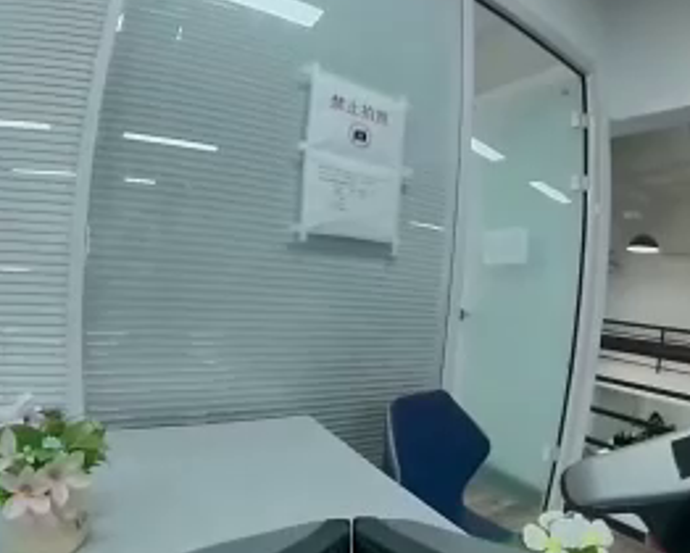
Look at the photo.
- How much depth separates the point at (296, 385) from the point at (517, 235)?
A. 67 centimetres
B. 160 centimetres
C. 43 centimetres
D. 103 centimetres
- D
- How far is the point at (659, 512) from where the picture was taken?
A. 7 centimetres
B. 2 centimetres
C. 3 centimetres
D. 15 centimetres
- D
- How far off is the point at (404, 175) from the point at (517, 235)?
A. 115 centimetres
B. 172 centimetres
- A
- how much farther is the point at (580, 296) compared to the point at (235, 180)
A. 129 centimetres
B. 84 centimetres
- B
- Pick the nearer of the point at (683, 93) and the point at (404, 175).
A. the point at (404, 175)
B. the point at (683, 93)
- A
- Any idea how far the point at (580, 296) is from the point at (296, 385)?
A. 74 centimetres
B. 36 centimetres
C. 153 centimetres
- C
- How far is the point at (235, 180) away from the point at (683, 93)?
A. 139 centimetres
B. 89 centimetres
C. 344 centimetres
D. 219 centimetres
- D
